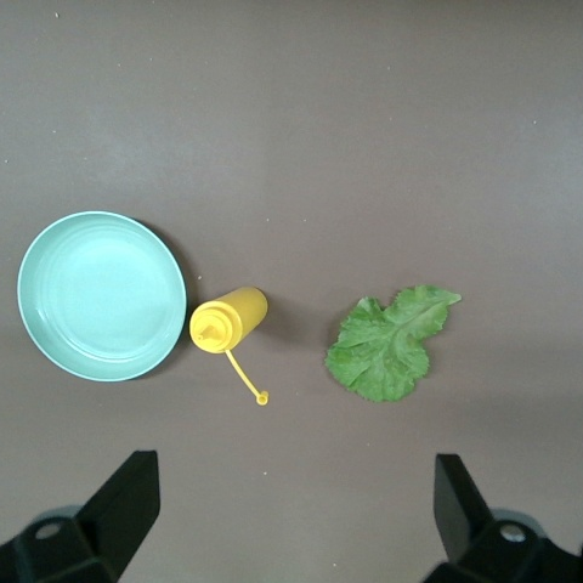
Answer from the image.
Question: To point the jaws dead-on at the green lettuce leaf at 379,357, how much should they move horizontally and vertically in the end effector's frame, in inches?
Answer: right by 2.7 and down by 2.3

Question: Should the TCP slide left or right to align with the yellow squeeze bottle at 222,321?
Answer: left

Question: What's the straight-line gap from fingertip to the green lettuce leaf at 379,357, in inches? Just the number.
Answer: 15.4

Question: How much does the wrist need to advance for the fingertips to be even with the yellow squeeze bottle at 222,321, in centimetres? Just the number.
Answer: 24.5

